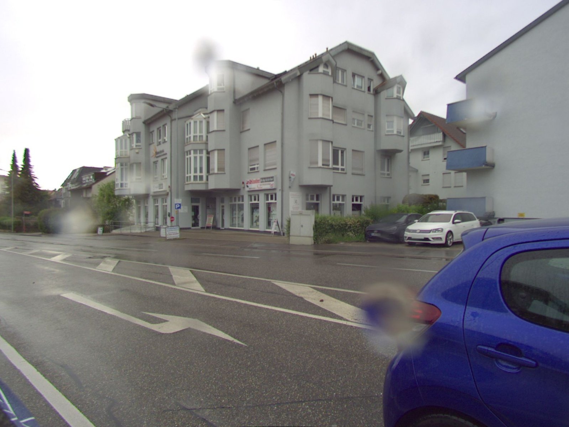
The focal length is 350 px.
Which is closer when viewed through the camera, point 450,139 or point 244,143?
point 244,143

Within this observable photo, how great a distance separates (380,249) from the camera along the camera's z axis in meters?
14.3

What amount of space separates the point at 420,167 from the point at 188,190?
26.5 m

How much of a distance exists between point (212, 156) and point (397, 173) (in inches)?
587

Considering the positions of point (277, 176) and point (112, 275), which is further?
point (277, 176)

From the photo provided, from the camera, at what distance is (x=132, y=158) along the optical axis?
32782 millimetres

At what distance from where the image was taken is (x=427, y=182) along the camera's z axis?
41.9 m

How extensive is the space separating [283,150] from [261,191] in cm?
341

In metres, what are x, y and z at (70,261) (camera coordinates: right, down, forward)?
(-7.59, 1.65, 12.53)

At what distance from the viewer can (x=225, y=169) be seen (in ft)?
83.6

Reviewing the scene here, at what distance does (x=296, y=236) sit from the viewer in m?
16.6

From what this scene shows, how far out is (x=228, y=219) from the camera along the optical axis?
2769cm

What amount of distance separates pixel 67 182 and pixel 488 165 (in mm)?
79936

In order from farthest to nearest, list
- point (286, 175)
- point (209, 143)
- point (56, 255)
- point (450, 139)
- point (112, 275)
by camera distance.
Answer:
point (450, 139), point (209, 143), point (286, 175), point (56, 255), point (112, 275)

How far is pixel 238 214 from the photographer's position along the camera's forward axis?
2713 cm

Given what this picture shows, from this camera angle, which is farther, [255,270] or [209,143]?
[209,143]

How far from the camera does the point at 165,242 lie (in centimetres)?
2113

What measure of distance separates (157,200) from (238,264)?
77.4 ft

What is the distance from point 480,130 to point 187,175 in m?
20.1

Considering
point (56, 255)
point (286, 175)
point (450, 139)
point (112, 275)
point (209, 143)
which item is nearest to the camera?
point (112, 275)

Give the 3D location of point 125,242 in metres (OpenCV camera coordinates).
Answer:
(-10.58, 1.87, 23.49)

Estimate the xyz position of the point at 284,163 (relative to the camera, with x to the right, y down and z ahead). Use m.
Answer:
(-0.02, -3.02, 21.99)

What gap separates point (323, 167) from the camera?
73.6ft
